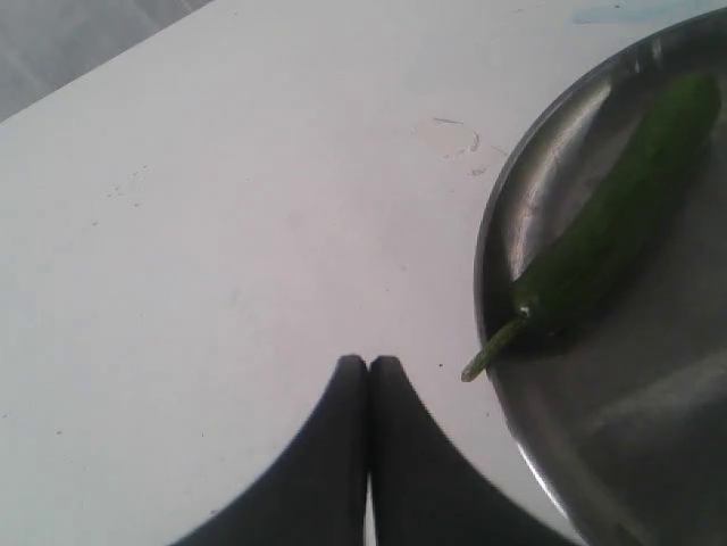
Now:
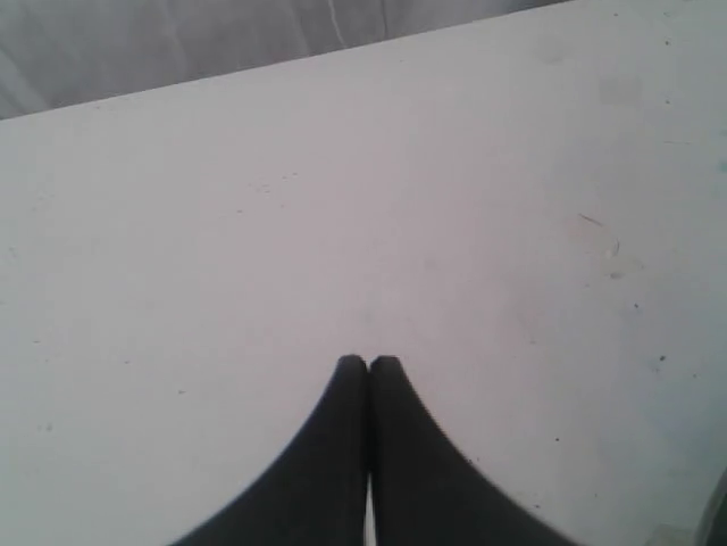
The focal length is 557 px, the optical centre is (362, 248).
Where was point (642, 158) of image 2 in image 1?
[489, 37]
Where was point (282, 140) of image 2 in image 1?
[125, 130]
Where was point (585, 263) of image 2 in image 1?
[445, 168]
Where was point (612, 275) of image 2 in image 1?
[474, 173]
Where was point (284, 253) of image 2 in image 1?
[142, 250]
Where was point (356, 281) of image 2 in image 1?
[218, 258]
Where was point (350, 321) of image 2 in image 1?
[218, 302]
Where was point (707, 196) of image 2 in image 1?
[560, 56]
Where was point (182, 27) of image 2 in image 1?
[16, 44]
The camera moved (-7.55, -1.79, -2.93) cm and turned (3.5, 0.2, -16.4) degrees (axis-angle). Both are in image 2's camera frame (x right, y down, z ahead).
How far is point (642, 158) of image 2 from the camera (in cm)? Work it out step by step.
Same point in image 1: (489, 37)
Lens distortion: small
Without the rotation = (489, 37) rotated by (-3.5, -0.2, 16.4) degrees = (533, 118)
Shift in x = 533 - 642 = -109 px
Pixels from centre = 533 - 362 = 171 px
Depth = (focal length * move right - pixels from centre * move ahead) / shift = (557 * (-7.55) - 171 * (-2.93)) / (-109) = (-4205.35 - (-501.03)) / (-109) = -3704.32 / (-109) = 34.0 cm
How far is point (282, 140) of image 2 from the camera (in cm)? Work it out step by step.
Same point in image 1: (125, 130)
Lens distortion: small
Without the rotation = (125, 130) rotated by (-3.5, -0.2, 16.4) degrees = (164, 103)
Shift in x = 164 - 282 = -118 px
Pixels from centre = 164 - 362 = -198 px
Depth = (focal length * move right - pixels from centre * move ahead) / shift = (557 * (-7.55) - (-198) * (-2.93)) / (-118) = (-4205.35 - 580.14) / (-118) = -4785.49 / (-118) = 40.6 cm
